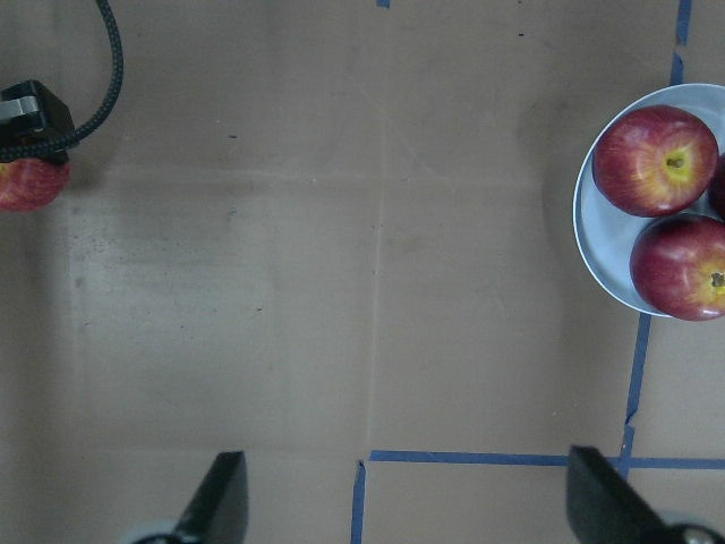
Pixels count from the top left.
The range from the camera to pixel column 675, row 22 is 16 inches.
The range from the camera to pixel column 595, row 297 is 18 inches.
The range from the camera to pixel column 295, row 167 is 17 inches.
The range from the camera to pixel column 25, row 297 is 17 inches.
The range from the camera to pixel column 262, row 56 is 16 inches.
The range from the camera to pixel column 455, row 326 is 18 inches.
